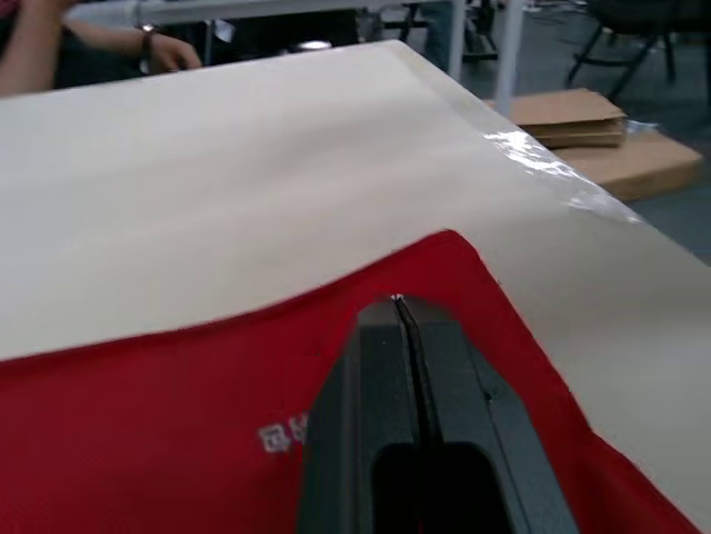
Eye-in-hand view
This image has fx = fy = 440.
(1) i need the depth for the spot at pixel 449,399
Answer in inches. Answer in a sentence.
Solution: The distance from the camera to the spot at pixel 449,399 is 2.4 in.
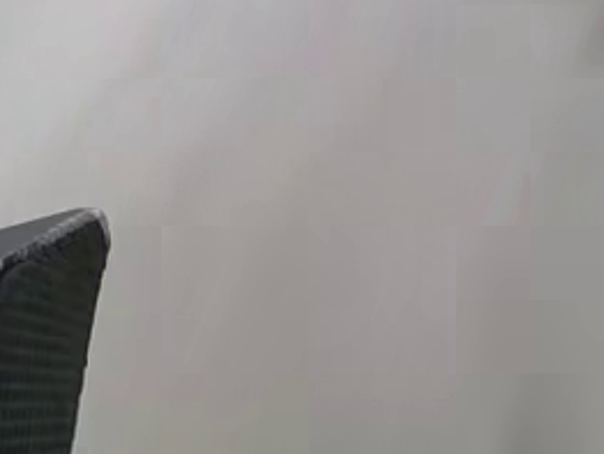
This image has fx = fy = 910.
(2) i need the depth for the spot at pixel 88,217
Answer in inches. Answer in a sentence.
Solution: The distance from the camera to the spot at pixel 88,217 is 3.8 in.
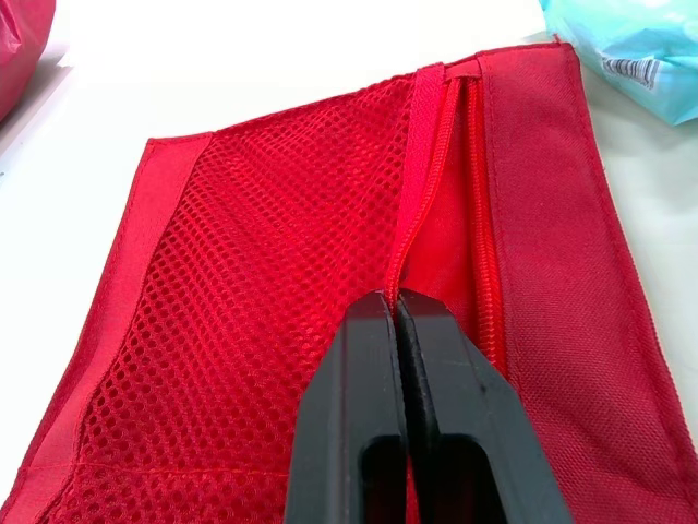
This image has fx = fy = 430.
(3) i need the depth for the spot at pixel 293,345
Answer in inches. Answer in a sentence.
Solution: The distance from the camera to the spot at pixel 293,345 is 4.4 in.
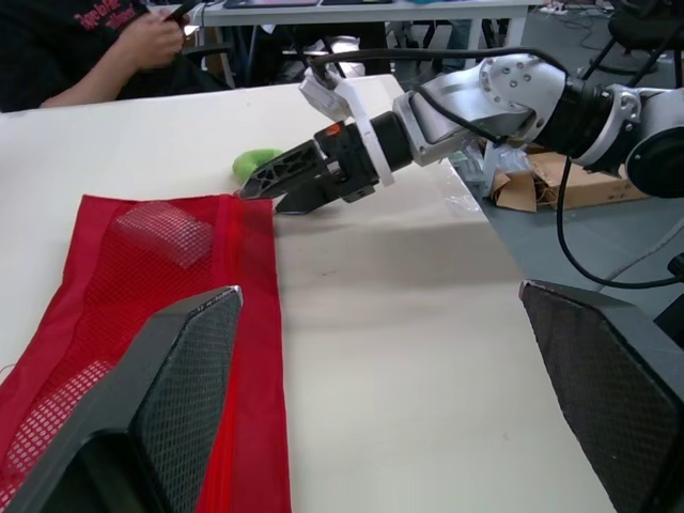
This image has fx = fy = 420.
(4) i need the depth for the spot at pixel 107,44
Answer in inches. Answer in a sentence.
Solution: The distance from the camera to the spot at pixel 107,44 is 33.3 in.
